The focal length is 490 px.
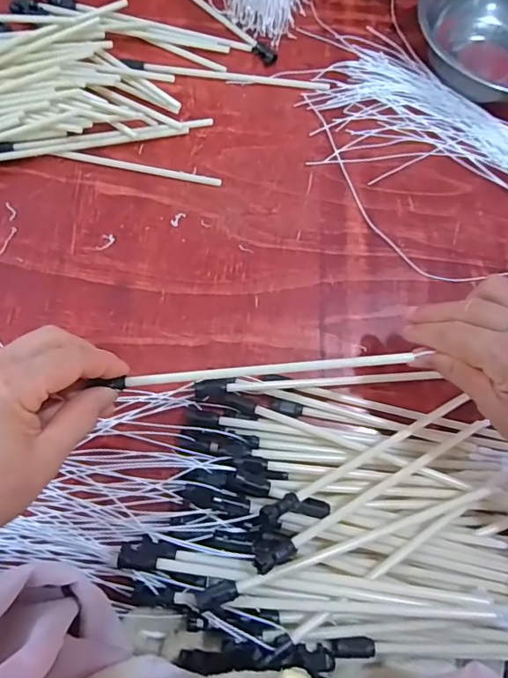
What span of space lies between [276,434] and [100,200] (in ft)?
0.809

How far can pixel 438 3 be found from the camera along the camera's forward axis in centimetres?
46.2

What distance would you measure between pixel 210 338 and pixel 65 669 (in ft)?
0.744

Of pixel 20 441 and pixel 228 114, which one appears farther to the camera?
pixel 228 114

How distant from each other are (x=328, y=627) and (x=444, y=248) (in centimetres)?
30.1

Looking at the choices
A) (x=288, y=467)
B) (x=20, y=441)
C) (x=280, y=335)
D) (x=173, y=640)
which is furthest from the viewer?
(x=280, y=335)

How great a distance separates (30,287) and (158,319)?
107mm

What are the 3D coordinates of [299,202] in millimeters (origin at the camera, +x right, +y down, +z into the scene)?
(39, -121, 434)

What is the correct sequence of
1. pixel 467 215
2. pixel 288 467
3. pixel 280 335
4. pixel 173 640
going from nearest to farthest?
1. pixel 173 640
2. pixel 288 467
3. pixel 280 335
4. pixel 467 215

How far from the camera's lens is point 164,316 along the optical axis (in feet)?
1.283

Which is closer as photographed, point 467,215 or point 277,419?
point 277,419

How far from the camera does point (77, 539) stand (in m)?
0.327

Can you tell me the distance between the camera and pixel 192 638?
305 millimetres

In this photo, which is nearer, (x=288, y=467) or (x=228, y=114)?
(x=288, y=467)

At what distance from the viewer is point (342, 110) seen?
46.0 cm

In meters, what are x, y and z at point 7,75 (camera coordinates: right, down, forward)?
(-0.215, -0.230, 0.403)

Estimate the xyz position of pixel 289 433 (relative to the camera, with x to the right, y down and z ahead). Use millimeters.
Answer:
(24, 67, 362)

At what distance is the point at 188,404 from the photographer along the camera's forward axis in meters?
0.361

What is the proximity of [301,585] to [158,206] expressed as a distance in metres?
0.305

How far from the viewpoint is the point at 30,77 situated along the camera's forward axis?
0.407 meters

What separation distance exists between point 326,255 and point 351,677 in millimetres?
290

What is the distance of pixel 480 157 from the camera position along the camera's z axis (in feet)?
1.493

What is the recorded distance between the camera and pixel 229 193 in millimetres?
429
